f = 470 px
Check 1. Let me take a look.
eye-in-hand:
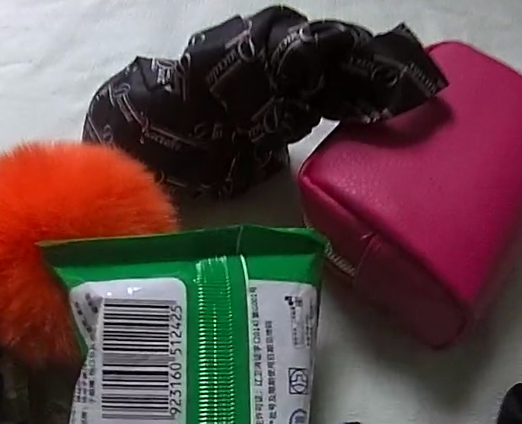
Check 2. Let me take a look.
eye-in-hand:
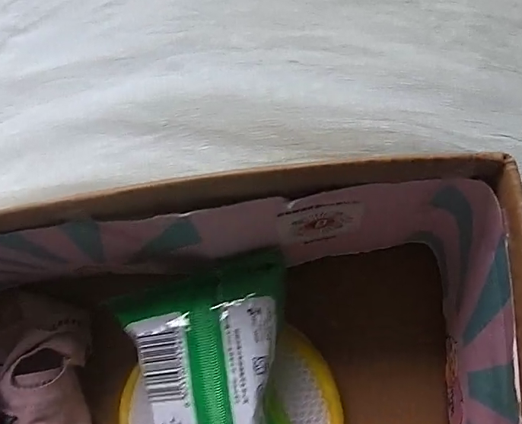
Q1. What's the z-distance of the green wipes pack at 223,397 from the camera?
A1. 0.155 metres

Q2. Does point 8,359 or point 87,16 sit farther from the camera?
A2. Point 87,16

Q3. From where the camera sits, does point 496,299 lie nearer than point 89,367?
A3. Yes

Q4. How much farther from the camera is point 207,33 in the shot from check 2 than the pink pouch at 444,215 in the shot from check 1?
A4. 0.137 metres

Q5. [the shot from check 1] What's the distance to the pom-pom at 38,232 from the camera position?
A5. 0.109 metres

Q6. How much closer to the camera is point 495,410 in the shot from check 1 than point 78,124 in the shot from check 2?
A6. 0.132 metres

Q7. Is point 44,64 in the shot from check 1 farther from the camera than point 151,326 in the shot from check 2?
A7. Yes

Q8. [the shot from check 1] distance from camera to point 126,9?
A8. 0.246 metres

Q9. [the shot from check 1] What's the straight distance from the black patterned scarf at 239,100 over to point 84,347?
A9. 0.081 metres

